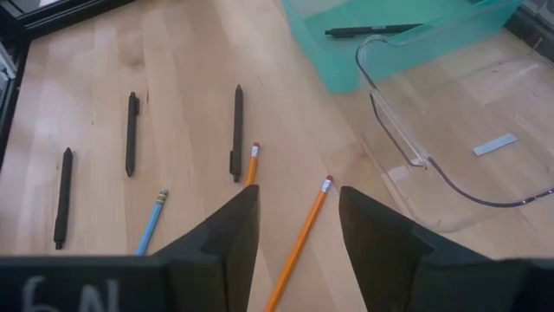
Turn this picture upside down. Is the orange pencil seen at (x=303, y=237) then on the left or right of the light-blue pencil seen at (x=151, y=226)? left
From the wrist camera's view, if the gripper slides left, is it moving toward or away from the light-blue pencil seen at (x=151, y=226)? toward
